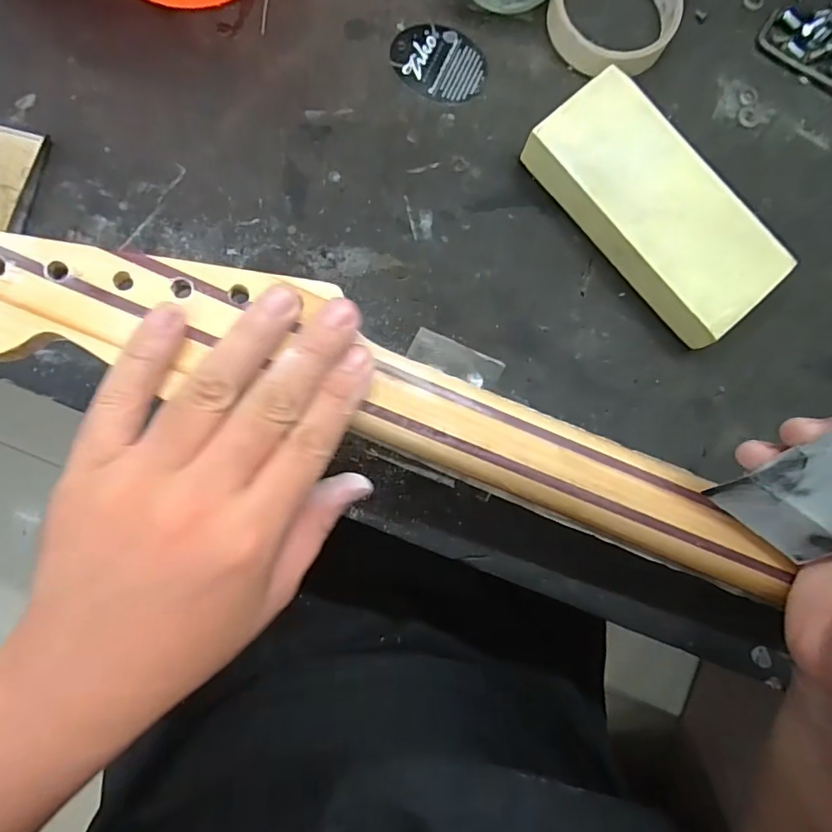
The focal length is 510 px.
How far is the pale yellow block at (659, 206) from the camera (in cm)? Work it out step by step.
Edge pixels: (560, 105), (749, 313)
Actual size ≈ 17.8 cm
Apparent size = √((749 − 560)² + (313 − 105)²) = 281 px
Distance from the camera = focal length × actual size / apparent size = 510 × 17.8 / 281 = 32.3 cm
